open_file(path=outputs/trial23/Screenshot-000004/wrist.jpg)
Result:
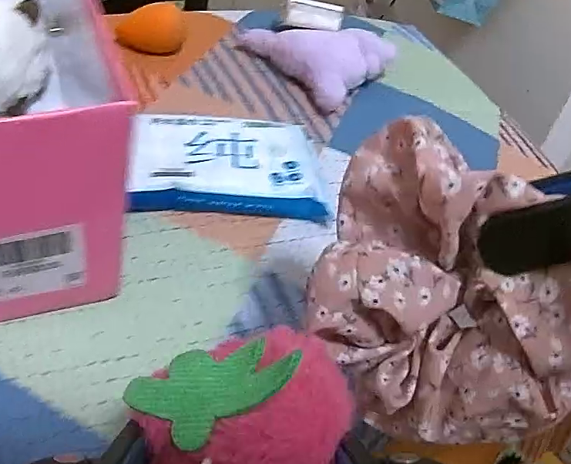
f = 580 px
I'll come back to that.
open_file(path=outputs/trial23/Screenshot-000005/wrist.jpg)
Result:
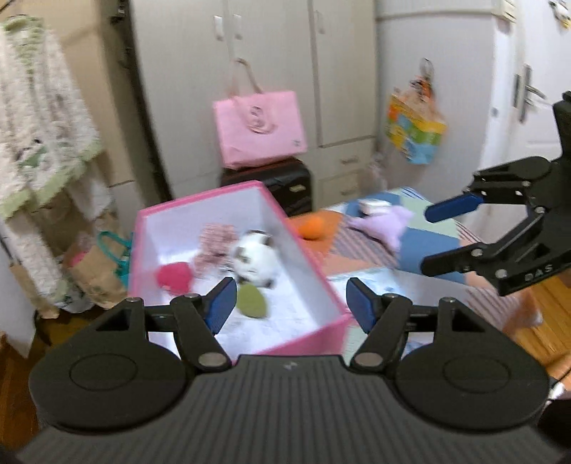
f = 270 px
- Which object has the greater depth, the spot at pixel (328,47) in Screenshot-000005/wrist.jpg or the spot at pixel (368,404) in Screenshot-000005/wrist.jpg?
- The spot at pixel (328,47) in Screenshot-000005/wrist.jpg is farther.
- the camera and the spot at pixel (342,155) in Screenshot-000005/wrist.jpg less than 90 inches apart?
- yes
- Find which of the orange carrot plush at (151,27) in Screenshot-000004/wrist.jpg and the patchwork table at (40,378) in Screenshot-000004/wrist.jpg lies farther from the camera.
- That would be the orange carrot plush.
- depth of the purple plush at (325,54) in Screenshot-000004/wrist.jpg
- That's 16.4 inches.
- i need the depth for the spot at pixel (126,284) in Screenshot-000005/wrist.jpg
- Estimated at 32.9 inches.
